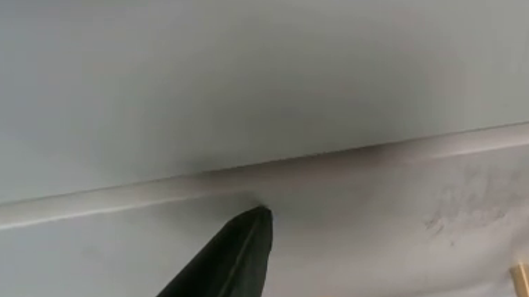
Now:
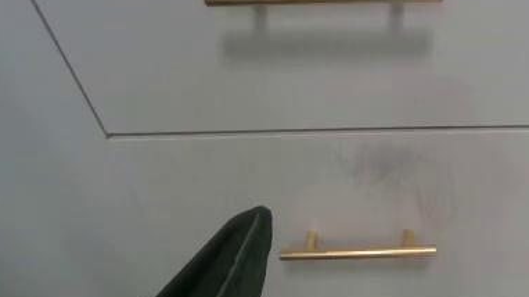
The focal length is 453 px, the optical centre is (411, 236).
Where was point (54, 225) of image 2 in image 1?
out of view
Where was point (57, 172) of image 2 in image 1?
out of view
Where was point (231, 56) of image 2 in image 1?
out of view
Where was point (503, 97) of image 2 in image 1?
out of view
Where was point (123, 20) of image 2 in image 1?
out of view
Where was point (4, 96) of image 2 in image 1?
out of view
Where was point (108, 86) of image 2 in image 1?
out of view
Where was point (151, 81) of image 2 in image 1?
out of view
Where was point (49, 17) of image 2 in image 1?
out of view
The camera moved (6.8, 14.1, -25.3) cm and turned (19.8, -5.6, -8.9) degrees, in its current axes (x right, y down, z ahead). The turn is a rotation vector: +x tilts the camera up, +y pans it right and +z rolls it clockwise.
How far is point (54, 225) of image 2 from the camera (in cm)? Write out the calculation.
Same point in image 1: out of view, so can't triangulate
Estimated depth ≈ 39.8 cm
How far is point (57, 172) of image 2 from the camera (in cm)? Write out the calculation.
Same point in image 1: out of view, so can't triangulate
Estimated depth ≈ 35.7 cm
